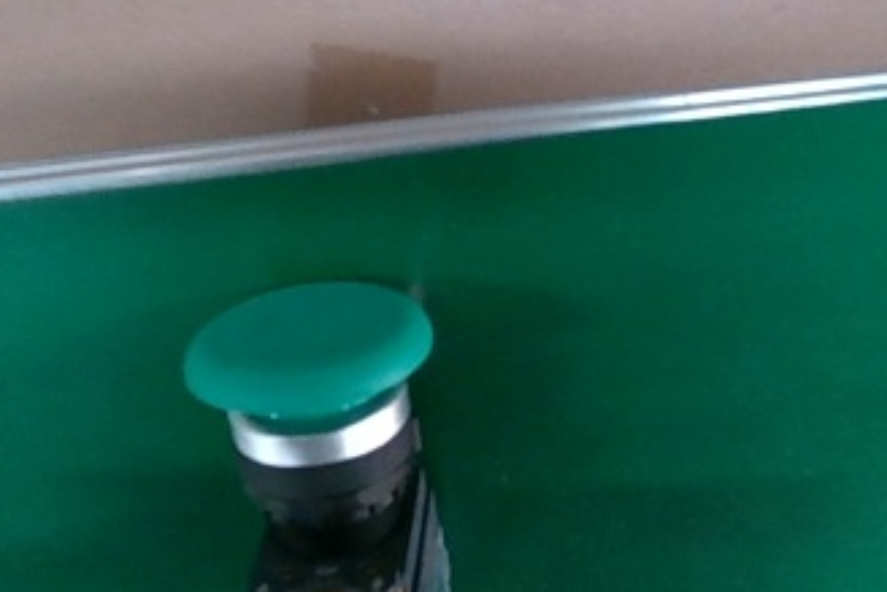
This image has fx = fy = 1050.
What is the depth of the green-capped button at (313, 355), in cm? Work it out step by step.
Physical span ~ 3.8 cm
Edge pixels: (187, 355), (425, 355)
Span in pixels = 425 - 187 = 238 px
Distance from the camera = focal length * physical span / span in pixels = 1050 * 3.8 / 238 = 16.8 cm
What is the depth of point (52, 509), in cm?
19.2
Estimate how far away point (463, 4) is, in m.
0.235
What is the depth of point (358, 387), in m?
0.158
